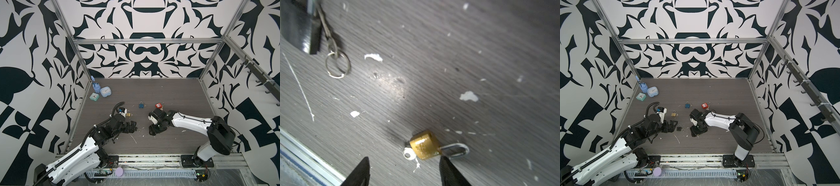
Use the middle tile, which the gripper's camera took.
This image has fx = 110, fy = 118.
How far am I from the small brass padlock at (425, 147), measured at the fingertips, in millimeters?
The fingertips are 22 millimeters from the small brass padlock at (425, 147).
